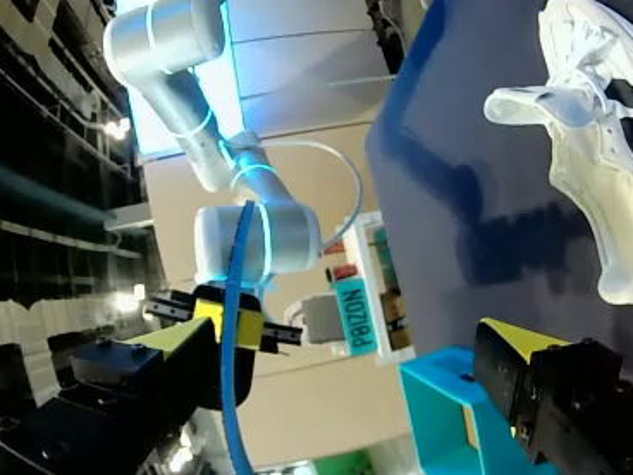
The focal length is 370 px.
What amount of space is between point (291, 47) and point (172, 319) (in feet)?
8.14

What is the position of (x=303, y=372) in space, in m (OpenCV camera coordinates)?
(-0.103, 0.958, 2.453)

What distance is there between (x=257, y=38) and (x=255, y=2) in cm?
34.1

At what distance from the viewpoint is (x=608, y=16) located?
0.19 meters

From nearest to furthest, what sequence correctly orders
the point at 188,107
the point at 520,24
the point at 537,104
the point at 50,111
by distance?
the point at 537,104 < the point at 520,24 < the point at 188,107 < the point at 50,111

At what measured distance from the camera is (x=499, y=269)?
0.54 meters

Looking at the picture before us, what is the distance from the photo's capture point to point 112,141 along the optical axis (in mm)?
5665

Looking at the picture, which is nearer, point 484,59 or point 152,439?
point 152,439

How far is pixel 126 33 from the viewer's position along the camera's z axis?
407 mm

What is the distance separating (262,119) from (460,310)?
74.98 inches

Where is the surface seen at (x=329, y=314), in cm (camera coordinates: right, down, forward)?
(6.5, 41.7, 194.6)

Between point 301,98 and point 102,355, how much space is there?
2426 mm

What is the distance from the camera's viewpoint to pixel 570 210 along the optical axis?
1.170ft

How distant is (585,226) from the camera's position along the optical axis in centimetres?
33.4

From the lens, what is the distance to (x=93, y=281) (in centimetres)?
522.8

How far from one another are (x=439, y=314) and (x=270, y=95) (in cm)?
192.3

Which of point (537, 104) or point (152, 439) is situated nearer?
point (152, 439)

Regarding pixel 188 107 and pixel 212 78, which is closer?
pixel 188 107

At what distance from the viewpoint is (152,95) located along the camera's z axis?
49.5cm

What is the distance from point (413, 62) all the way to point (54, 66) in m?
5.85

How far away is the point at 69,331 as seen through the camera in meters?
4.34

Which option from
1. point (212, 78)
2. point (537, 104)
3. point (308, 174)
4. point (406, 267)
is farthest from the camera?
point (308, 174)

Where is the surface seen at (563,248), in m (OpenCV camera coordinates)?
(0.307, 0.024, 0.382)
